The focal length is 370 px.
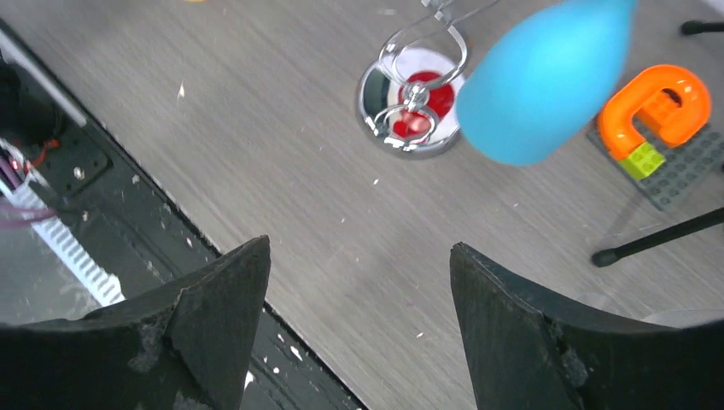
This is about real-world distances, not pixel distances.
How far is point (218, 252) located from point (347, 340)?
7.20 inches

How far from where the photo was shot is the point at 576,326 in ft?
0.211

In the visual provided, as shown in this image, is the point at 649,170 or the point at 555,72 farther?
the point at 649,170

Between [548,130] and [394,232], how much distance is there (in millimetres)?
242

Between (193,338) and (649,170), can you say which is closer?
(193,338)

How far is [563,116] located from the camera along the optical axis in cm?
21.9

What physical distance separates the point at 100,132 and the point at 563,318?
551 millimetres

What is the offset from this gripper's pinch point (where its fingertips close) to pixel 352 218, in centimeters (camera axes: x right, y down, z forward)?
(-1.1, -0.2, 29.7)

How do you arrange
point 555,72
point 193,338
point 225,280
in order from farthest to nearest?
point 555,72 → point 225,280 → point 193,338

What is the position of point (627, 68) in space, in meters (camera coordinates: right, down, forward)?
(0.354, -0.185, 0.491)

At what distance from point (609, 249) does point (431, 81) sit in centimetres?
28.2

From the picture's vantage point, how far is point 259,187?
45.2 centimetres

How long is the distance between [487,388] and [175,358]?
0.082m

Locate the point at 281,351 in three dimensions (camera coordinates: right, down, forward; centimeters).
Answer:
(-9.3, 16.4, 41.4)

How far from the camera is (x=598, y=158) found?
465 millimetres

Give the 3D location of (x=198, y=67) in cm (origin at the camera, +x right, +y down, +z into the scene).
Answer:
(-21.8, -18.2, 48.3)

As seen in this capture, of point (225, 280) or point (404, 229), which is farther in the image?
point (404, 229)

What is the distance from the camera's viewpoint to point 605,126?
449 mm

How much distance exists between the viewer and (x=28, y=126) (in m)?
0.408

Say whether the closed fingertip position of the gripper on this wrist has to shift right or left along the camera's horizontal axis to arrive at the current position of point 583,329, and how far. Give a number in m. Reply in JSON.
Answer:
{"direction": "right", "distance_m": 0.040}

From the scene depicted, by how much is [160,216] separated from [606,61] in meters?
0.458

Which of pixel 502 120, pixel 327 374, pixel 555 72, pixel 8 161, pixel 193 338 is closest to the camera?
pixel 193 338

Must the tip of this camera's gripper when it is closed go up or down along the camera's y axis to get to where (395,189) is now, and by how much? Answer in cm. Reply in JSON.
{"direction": "up", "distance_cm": 3.8}

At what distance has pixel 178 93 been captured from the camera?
1.559ft

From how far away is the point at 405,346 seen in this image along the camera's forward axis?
41.8 cm

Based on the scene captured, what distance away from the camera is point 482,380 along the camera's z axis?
0.354 feet

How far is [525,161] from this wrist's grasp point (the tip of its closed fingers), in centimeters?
17.4
